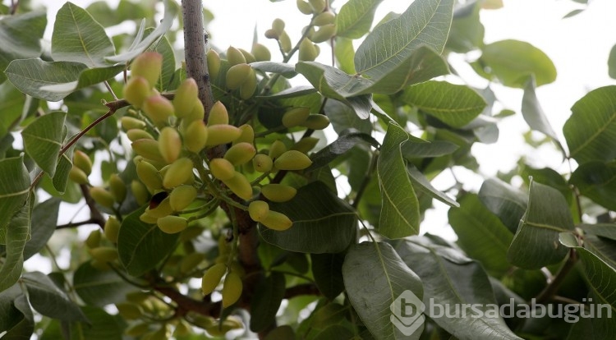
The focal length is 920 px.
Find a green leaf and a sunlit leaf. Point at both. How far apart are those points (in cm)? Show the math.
Green leaf: pixel (55, 77), depth ≈ 53.8 cm
Sunlit leaf: pixel (396, 188), depth ≈ 51.3 cm
Difference across the image ≈ 20.7 cm
Depth difference = 53.8 - 51.3 = 2.5 cm
Distance = sqrt(difference across the image^2 + depth difference^2) = sqrt(20.7^2 + 2.5^2) = 20.9 cm
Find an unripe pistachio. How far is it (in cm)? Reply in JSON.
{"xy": [185, 98], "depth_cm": 47.1}
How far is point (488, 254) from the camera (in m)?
0.686
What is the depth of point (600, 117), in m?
0.628
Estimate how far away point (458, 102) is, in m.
0.610
